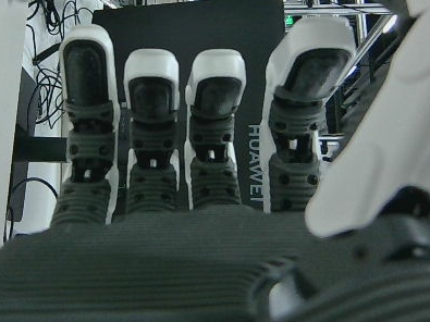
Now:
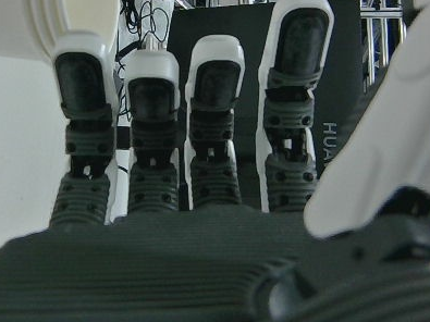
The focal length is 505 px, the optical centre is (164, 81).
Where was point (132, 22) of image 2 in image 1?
[52, 22]
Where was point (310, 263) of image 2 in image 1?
on the gripper
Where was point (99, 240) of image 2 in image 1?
on the gripper
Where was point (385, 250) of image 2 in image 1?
on the gripper
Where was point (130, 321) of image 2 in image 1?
on the gripper
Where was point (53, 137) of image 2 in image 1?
out of view
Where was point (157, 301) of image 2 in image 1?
on the gripper
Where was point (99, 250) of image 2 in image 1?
on the gripper
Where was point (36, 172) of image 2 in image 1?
out of view
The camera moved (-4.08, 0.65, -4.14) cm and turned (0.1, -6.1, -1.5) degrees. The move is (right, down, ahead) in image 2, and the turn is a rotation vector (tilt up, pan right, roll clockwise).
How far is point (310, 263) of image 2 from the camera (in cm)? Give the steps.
Match in image 1: it moves with the camera, so can't triangulate
Depth by eye ≈ 7.1 cm
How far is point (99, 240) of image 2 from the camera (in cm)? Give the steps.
Match in image 1: it moves with the camera, so can't triangulate
Depth by eye ≈ 8.3 cm
